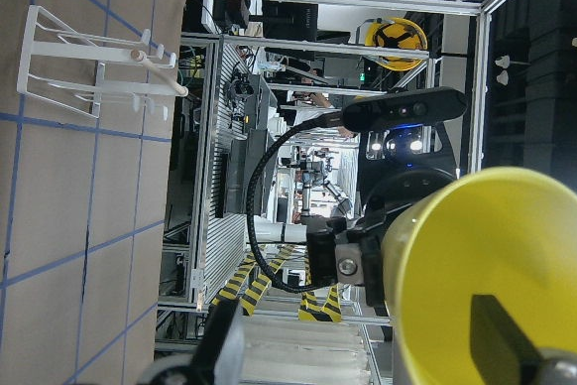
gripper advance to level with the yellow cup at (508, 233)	2in
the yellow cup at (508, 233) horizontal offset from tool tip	3in right
